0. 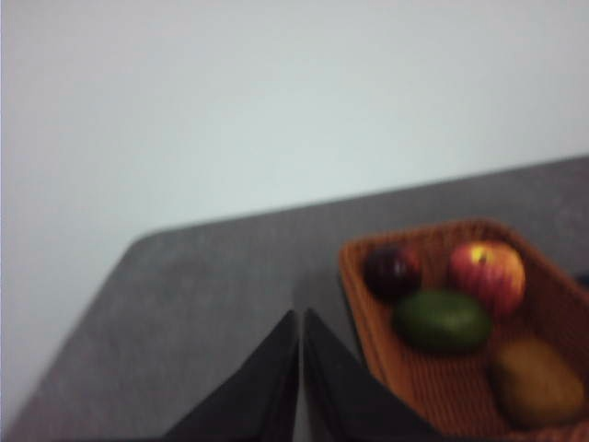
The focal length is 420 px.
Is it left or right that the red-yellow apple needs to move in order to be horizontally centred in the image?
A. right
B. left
B
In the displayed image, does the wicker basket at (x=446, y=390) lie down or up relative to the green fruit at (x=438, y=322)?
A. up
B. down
B
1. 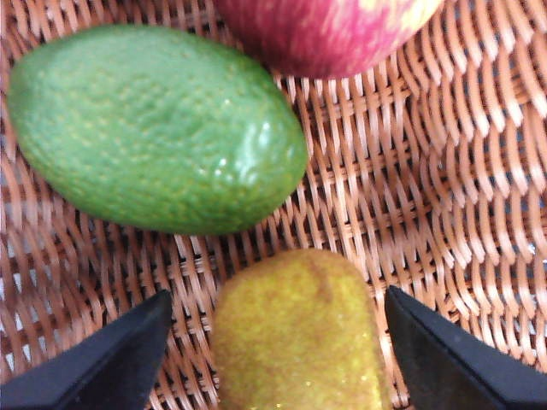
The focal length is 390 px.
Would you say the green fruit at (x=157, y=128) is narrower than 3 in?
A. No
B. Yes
B
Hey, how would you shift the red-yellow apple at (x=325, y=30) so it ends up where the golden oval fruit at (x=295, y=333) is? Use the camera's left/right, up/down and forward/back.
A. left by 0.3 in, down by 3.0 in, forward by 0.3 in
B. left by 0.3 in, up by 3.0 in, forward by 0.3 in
A
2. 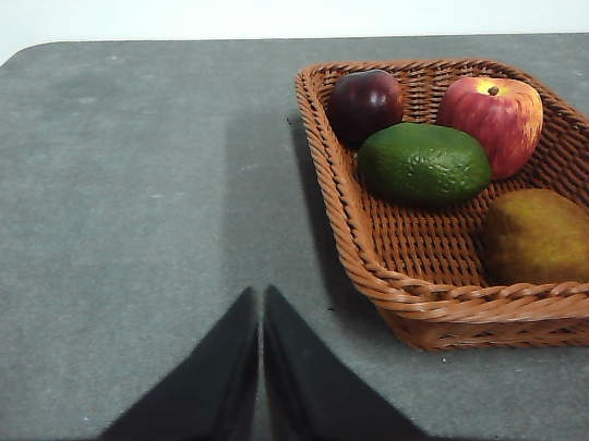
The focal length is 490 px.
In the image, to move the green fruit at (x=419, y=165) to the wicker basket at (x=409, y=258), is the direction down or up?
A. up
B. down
B
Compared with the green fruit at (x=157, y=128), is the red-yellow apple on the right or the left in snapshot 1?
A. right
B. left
A
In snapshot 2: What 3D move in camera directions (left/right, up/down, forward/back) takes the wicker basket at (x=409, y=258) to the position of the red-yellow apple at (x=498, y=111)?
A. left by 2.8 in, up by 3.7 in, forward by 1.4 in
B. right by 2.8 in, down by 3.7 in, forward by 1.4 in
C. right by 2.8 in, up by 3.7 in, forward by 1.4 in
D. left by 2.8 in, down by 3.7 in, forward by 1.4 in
C
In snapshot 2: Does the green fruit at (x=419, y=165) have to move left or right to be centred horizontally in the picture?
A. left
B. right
A
